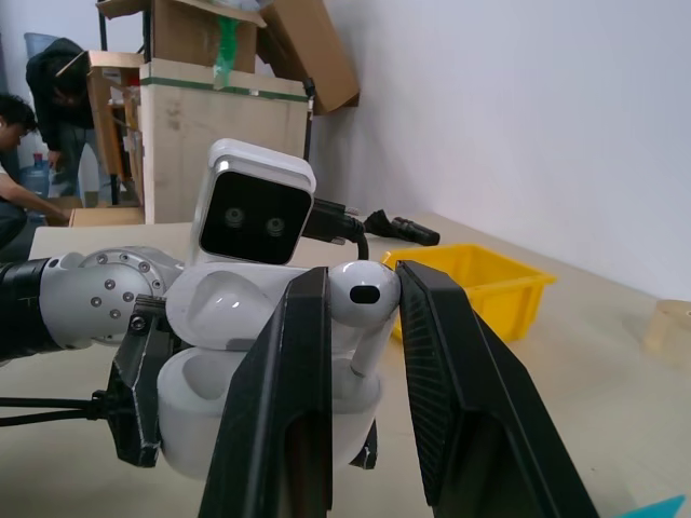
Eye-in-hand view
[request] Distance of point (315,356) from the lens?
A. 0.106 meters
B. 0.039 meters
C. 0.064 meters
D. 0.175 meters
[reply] C.
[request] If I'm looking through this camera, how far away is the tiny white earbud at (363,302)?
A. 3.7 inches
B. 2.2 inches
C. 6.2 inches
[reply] A.
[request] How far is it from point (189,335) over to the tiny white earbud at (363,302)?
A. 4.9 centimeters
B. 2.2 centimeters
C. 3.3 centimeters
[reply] A.
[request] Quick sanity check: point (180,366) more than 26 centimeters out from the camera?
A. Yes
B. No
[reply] B.
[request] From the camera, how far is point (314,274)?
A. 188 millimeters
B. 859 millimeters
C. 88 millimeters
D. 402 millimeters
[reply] C.
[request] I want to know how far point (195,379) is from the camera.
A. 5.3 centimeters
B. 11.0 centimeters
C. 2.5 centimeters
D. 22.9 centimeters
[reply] B.
